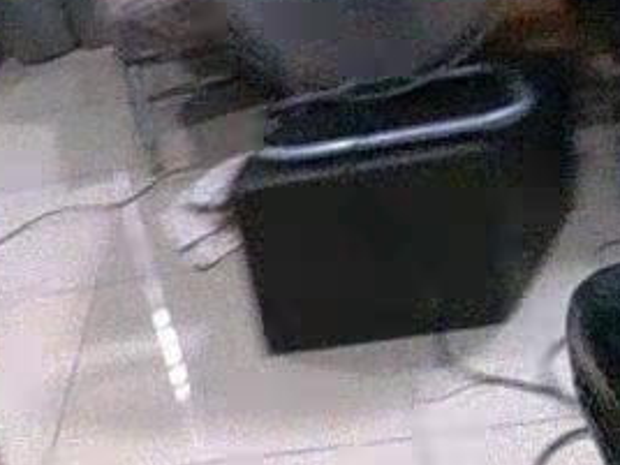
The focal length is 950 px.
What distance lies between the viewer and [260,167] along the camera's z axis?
133.1 cm

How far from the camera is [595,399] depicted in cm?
10.1

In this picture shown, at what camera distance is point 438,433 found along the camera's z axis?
4.158ft

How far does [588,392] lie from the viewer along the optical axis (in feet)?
0.34

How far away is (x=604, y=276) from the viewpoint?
10.0cm
